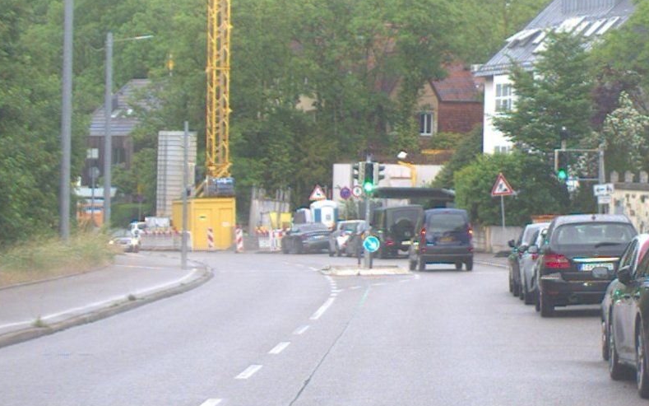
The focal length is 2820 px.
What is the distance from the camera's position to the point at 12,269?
56.9 m

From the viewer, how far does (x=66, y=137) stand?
3087 inches

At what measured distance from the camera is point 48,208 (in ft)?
235

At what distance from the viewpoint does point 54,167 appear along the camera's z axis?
237ft

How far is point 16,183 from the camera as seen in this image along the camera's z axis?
62853 millimetres

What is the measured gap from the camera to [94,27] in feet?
259

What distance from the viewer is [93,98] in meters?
79.1
